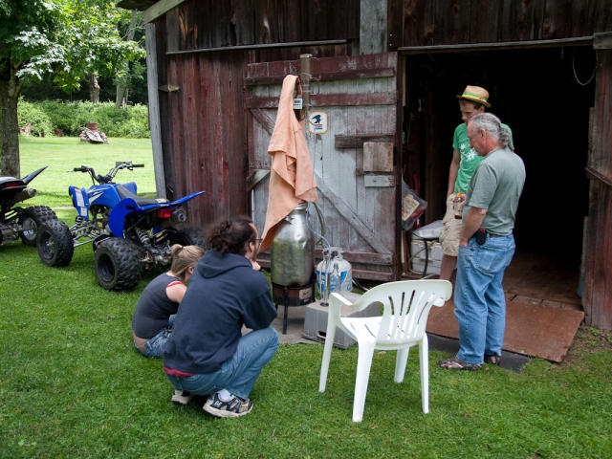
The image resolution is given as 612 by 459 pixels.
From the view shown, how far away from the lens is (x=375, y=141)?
562 cm

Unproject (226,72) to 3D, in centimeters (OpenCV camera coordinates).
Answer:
(-86, -170, 652)

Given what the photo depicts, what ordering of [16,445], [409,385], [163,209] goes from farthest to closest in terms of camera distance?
[163,209]
[409,385]
[16,445]

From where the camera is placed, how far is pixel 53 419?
331 cm

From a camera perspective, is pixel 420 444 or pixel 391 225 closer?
pixel 420 444

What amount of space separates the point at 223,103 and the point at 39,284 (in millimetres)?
2654

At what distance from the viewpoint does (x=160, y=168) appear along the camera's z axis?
7.40 m

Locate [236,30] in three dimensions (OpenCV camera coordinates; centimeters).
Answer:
(-73, -210, 634)

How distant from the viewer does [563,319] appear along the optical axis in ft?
15.6

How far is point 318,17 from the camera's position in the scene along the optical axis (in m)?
5.82

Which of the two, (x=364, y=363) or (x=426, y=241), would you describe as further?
(x=426, y=241)

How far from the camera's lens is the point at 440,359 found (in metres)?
4.19

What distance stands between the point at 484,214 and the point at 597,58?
6.04ft

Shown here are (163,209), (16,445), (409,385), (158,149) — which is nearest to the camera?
(16,445)

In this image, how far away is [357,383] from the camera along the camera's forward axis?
3.26 metres

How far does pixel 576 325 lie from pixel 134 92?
41.8m

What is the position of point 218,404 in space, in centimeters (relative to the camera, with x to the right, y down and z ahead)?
(-48, 95, 327)

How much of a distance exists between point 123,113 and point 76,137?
3.47m

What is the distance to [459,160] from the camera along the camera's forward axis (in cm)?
530

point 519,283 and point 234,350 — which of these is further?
point 519,283

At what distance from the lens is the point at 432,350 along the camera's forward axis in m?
4.39

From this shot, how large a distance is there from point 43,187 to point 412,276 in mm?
10104

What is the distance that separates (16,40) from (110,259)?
5976 mm
